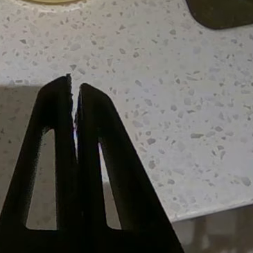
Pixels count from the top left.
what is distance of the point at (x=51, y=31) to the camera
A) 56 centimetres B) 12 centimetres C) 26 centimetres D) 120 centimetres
C
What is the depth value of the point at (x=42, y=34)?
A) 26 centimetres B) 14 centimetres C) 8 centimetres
A
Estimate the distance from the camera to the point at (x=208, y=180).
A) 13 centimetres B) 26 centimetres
B
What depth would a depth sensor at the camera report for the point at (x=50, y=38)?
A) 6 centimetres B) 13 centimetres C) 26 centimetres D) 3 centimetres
C
